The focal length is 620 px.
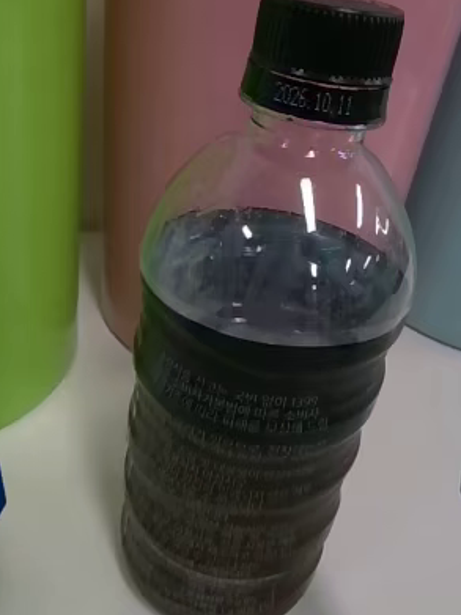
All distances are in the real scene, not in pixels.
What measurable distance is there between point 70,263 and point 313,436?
0.154 m

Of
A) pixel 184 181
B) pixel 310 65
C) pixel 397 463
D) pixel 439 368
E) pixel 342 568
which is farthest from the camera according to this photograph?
pixel 439 368

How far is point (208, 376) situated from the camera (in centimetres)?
14.1

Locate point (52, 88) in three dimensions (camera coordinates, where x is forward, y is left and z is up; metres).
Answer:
(0.209, 0.060, 0.074)

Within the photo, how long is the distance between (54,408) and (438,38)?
0.718 ft

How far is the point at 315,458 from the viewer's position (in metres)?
0.155

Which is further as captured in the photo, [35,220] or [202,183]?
[35,220]

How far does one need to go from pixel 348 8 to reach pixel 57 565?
19.3 cm

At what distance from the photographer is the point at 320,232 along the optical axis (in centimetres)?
13.3

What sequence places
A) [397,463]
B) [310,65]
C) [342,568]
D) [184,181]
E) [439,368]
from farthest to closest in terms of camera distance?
[439,368], [397,463], [342,568], [184,181], [310,65]

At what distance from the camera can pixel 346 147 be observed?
132 mm

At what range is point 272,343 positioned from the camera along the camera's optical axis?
5.14 inches

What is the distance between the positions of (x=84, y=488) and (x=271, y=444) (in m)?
0.123

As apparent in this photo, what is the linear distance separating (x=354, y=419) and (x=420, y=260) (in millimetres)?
203

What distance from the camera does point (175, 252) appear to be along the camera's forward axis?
13.9 centimetres

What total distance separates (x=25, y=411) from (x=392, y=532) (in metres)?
0.160

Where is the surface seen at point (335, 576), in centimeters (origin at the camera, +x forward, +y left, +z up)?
(22.1, -3.8, -9.6)

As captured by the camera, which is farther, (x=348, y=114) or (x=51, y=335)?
(x=51, y=335)

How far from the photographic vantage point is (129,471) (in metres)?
0.186

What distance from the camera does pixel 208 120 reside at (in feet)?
0.742

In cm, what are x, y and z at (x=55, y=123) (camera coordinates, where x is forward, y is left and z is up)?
(21.8, 6.2, 6.5)

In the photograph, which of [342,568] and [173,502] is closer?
[173,502]

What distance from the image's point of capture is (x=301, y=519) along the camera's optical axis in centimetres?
16.9
